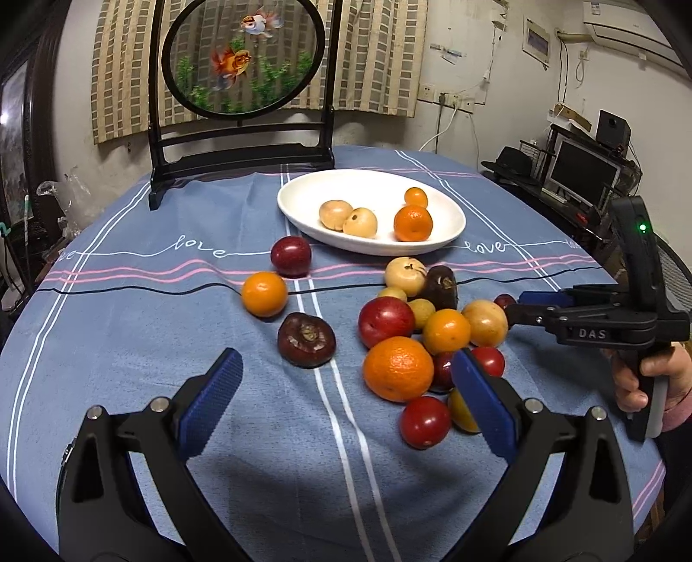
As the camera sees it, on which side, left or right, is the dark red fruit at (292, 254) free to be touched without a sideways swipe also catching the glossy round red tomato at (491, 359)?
left
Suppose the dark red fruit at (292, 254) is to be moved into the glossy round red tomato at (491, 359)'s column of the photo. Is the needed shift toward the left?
no
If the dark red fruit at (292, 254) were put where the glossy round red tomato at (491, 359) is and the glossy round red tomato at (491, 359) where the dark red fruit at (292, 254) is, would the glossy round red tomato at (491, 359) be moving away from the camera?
yes
